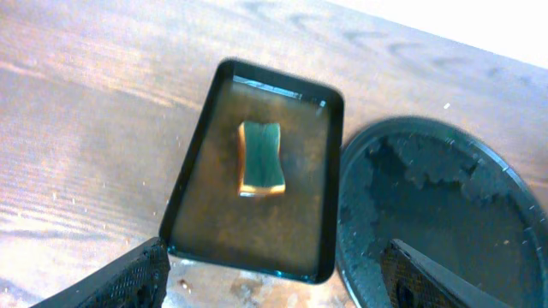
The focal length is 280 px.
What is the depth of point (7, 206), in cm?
28.6
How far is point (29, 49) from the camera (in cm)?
37.0
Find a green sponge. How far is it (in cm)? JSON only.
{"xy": [261, 174], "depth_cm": 33.3}
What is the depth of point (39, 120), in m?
0.332
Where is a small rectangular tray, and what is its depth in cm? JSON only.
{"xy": [267, 234], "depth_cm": 33.2}
